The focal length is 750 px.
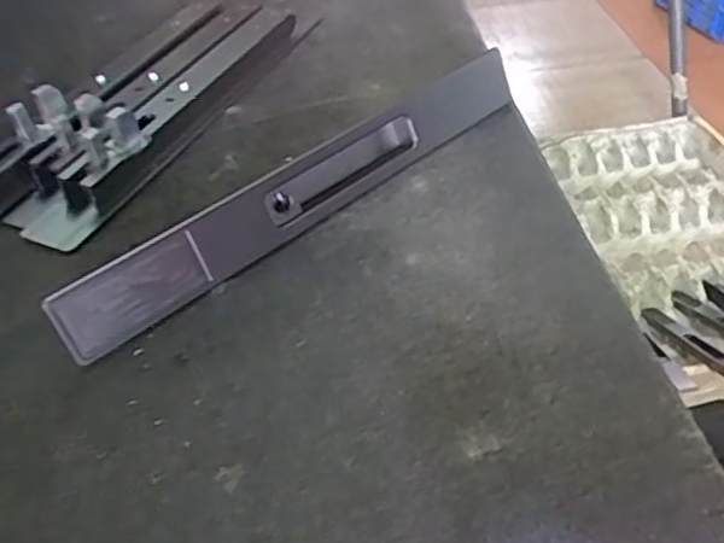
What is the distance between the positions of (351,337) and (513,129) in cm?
13.9

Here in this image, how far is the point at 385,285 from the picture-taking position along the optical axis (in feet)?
0.866

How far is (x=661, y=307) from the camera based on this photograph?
985mm

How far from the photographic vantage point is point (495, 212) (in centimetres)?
28.8

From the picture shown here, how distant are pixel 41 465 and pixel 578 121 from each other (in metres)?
1.595

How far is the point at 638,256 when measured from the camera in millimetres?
1056

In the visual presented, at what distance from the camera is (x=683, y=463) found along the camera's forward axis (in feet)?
0.664

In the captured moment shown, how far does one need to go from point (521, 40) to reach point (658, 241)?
95.7 cm

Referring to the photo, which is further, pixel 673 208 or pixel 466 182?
pixel 673 208

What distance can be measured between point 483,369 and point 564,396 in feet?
0.083

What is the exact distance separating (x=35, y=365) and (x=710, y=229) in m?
1.064

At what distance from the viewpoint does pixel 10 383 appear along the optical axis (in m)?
0.244

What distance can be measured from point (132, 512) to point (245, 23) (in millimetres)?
279

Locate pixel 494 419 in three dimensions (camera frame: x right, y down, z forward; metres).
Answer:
(0.038, 0.043, 0.217)

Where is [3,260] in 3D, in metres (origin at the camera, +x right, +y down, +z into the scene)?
(-0.140, -0.004, 0.291)

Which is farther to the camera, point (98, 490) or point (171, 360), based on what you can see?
point (171, 360)

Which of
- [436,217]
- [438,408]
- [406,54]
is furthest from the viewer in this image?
[406,54]

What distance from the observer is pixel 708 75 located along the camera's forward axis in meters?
1.786

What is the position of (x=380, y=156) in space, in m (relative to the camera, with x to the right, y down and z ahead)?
(0.008, -0.049, 0.318)

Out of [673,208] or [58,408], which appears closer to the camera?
[58,408]

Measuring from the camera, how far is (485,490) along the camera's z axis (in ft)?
0.660

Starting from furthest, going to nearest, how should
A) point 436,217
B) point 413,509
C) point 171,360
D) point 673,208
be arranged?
point 673,208 → point 436,217 → point 171,360 → point 413,509

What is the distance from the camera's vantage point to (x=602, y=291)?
25.2 cm
